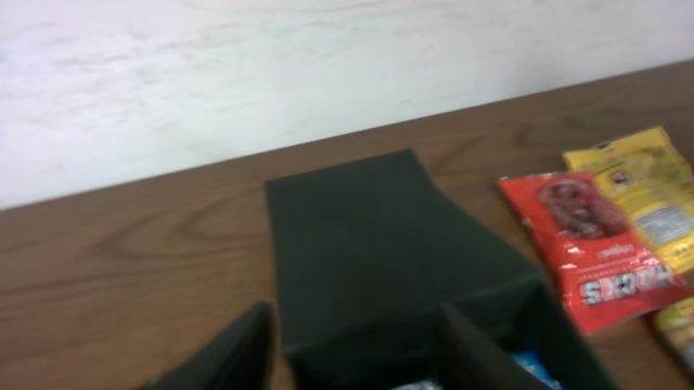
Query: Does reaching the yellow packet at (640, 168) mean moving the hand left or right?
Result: Right.
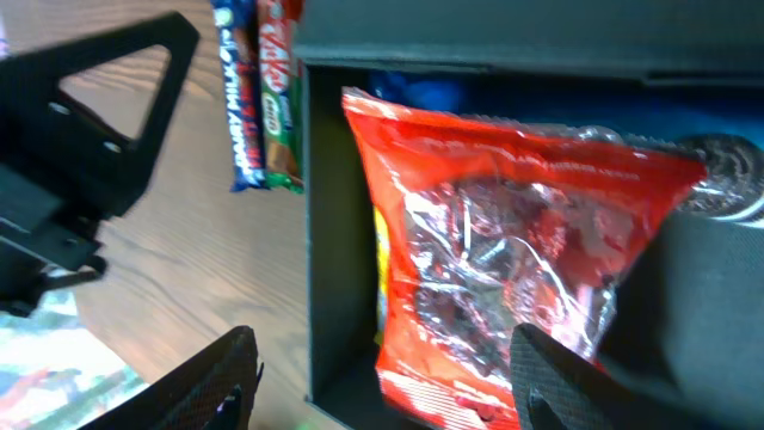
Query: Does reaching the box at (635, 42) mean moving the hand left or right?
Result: Right.
